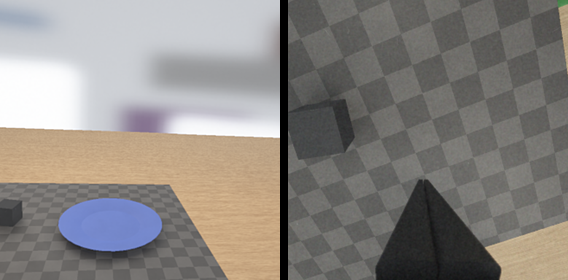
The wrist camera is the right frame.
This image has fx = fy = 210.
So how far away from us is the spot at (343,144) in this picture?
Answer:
191 mm
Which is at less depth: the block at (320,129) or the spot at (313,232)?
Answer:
the block at (320,129)
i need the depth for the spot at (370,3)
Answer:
193 mm
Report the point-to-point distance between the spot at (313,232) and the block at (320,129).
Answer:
168 mm
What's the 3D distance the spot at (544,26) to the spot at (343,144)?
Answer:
230 mm
